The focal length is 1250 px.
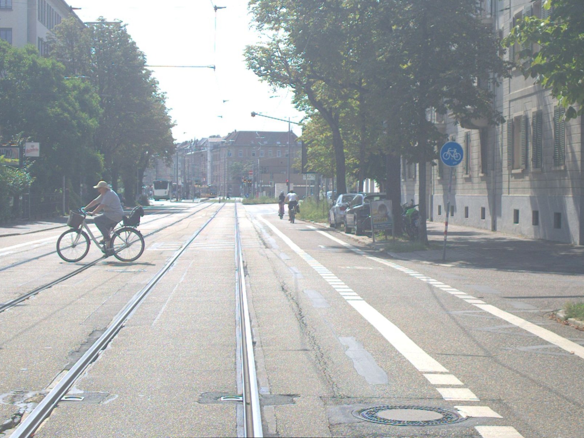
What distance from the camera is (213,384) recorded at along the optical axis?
9841 mm

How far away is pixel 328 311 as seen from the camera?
16027mm

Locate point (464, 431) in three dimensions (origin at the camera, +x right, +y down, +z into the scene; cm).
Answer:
(112, 138, 817)

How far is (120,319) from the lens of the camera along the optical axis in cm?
1480

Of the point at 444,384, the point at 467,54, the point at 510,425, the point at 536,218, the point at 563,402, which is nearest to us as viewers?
the point at 510,425

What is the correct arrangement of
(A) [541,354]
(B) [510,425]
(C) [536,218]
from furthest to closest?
(C) [536,218] > (A) [541,354] > (B) [510,425]

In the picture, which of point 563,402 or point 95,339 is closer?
point 563,402

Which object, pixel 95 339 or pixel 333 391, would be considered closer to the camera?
pixel 333 391

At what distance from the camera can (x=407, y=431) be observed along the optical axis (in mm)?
8133

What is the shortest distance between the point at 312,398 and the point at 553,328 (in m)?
5.99

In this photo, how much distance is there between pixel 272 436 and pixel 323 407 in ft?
3.30

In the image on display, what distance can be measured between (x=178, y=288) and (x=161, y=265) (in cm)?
584

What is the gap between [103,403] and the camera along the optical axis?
360 inches

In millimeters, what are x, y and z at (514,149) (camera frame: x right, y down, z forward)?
(7467, -2315, 42182)

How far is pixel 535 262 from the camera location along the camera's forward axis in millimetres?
28593

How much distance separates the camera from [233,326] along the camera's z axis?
14099mm

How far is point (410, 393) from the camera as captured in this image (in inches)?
380

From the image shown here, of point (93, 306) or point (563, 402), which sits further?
point (93, 306)

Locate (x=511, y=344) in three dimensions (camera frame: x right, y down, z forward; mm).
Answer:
(2274, 1294, 12980)

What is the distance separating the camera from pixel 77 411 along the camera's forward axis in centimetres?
874

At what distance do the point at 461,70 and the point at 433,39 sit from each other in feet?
4.03

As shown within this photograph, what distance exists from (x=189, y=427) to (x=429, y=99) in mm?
25279

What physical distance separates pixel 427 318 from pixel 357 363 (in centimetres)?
438
